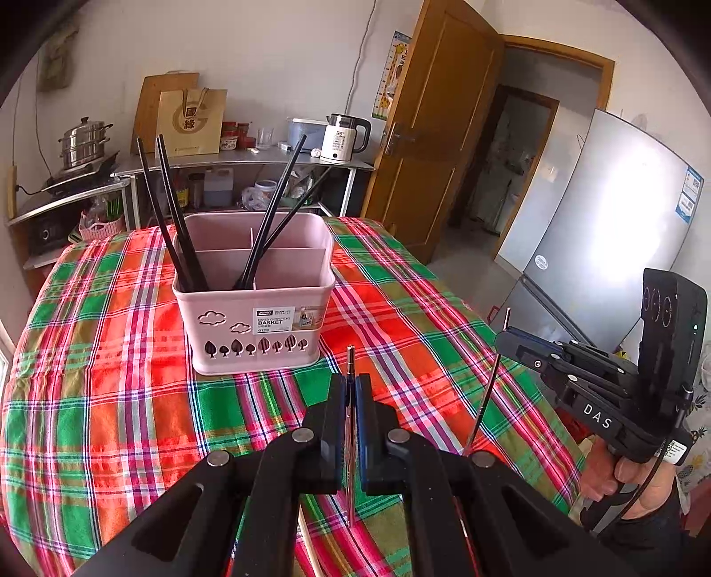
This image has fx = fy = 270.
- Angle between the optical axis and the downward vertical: 55 degrees
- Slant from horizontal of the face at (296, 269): 80 degrees
